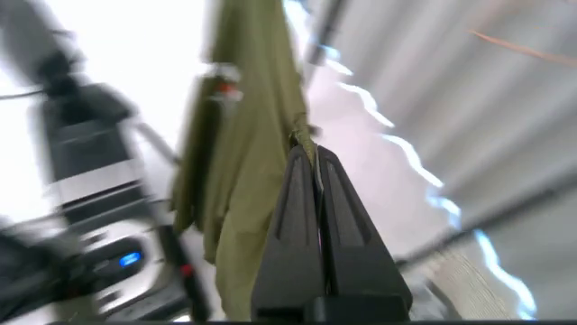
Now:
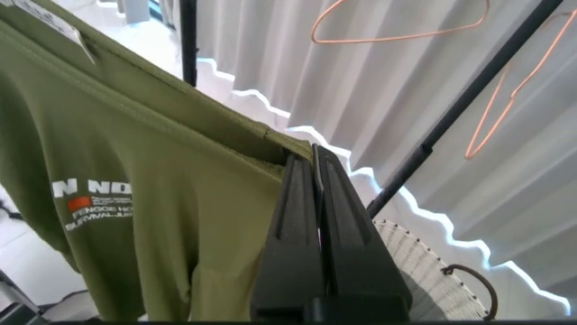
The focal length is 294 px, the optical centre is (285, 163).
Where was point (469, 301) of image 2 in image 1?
out of view
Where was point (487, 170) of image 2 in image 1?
out of view
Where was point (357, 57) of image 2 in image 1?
[487, 85]
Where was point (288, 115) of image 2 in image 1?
[390, 124]
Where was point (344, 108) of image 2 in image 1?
[451, 134]
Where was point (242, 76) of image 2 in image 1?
[359, 74]
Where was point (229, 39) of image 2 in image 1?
[356, 34]
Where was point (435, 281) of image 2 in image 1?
out of view
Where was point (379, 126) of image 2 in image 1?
[483, 164]
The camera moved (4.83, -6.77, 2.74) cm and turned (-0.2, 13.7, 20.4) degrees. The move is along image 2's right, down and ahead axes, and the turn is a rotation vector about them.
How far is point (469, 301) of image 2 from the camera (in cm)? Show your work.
In image 1: out of view, so can't triangulate
Depth ≈ 73.0 cm
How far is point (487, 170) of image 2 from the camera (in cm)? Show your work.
In image 1: out of view, so can't triangulate
Depth ≈ 118.9 cm
